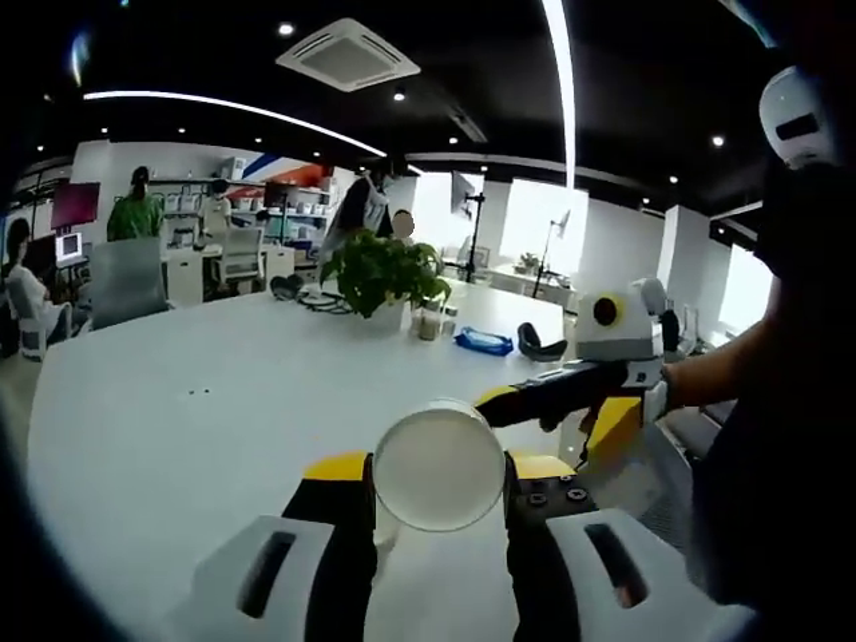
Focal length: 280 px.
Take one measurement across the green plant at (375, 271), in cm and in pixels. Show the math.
Physical size ≈ 31.4 cm
Edge pixels: (338, 280), (439, 256)
Size in the image = √((439 − 338)² + (280 − 256)²) = 104 px
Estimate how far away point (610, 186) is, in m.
4.35
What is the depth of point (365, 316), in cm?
82.2
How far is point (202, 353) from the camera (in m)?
0.51
